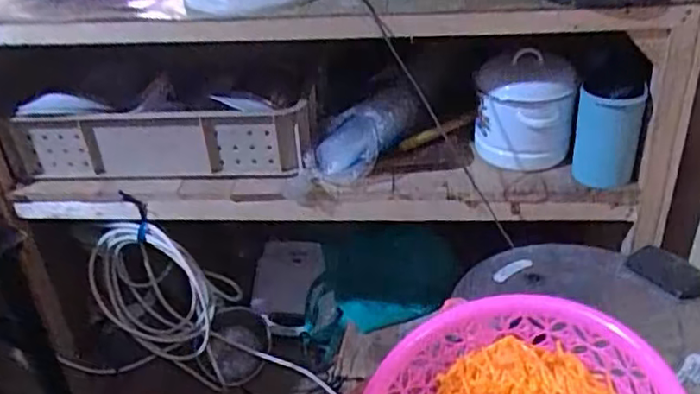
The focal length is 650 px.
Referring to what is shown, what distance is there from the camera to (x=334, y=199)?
1.205m

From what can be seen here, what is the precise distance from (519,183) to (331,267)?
1.831ft

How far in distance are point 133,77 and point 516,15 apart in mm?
727

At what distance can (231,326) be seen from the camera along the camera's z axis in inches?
58.56

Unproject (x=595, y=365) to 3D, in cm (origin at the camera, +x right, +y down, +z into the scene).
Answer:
(21.6, 14.7, 56.9)

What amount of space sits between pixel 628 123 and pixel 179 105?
2.704 ft

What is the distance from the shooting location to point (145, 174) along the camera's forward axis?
1.289 m

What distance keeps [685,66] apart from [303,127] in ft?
2.198

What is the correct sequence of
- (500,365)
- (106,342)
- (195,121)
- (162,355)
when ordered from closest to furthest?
(500,365), (195,121), (162,355), (106,342)

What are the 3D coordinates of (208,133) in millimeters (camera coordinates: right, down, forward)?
(-267, -120, 1235)

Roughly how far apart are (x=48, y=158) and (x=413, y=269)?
81.8 centimetres

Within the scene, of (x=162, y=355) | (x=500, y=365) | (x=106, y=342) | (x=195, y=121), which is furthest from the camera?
(x=106, y=342)

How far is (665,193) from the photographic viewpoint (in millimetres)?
1297

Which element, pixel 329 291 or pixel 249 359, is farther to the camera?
pixel 329 291

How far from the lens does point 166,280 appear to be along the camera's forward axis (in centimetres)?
140.4

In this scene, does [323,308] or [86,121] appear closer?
[86,121]

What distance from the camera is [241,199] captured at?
122.4 cm

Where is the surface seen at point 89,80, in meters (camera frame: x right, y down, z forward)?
(-0.512, -0.228, 1.289)

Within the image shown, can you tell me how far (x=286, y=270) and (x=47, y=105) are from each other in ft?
2.244

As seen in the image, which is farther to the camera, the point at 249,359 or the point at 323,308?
the point at 323,308

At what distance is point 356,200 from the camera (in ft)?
3.956

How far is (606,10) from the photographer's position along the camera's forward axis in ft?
3.295

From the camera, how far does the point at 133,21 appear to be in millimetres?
1235
